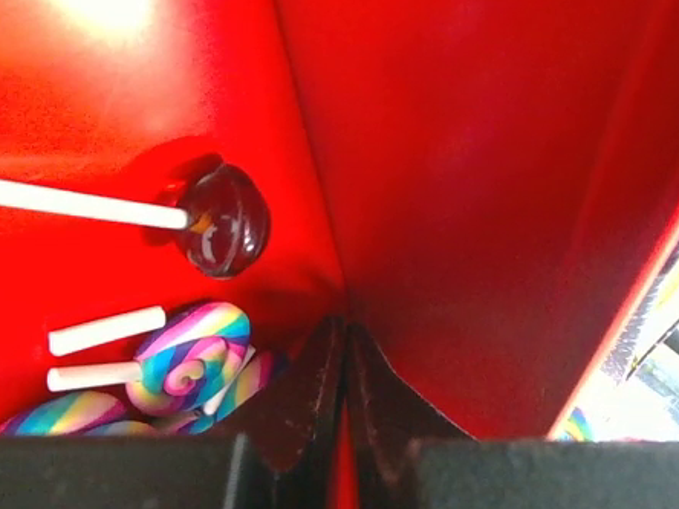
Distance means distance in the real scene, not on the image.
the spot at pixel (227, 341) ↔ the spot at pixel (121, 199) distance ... 37 millimetres
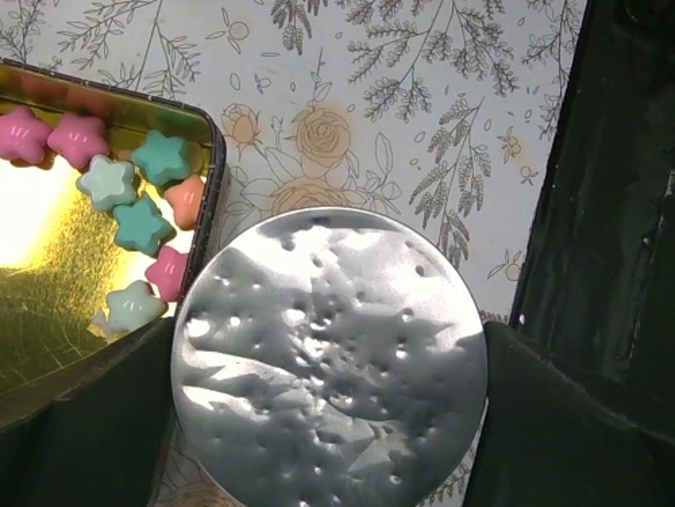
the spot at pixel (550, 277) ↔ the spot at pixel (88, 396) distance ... 234 millimetres
